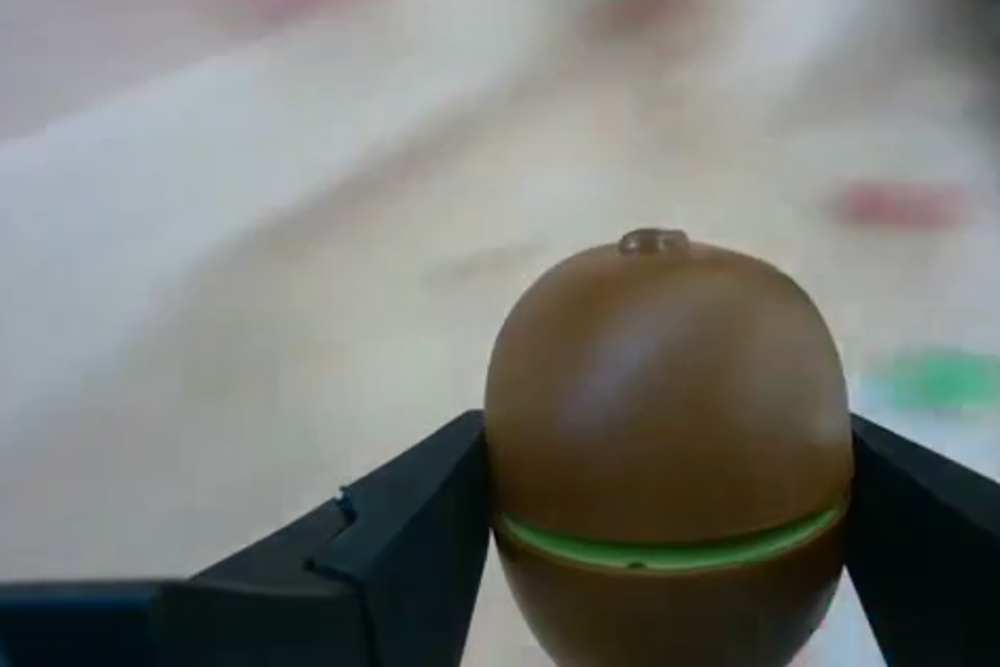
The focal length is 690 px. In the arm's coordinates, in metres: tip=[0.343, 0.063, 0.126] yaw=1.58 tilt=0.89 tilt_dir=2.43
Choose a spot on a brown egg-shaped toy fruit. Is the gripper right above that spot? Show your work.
Brown egg-shaped toy fruit: at (668, 460)
Going straight down, the gripper lands at: (658, 442)
Offset right in the picture ≈ -0.021 m
Offset up in the picture ≈ -0.005 m
Picture right, in the arm's axes = (cos(yaw), sin(yaw)) = (cos(1.58), sin(1.58)) = (-0.009, 1.000)
Picture up, in the arm's axes = (-sin(yaw), cos(yaw)) = (-1.000, -0.009)
Move = offset right × picture right + offset up × picture up = -0.021 × (-0.009, 1.000) + (-0.005) × (-1.000, -0.009) = (0.005, -0.021) m
Target = tip + move = (0.343, 0.063) + (0.005, -0.021) = (0.348, 0.042) m
Length of the move = √(0.005² + (-0.021)²) = 0.022 m
Lined up (within 0.02 m)? 0.022 ≥ 0.02, so no
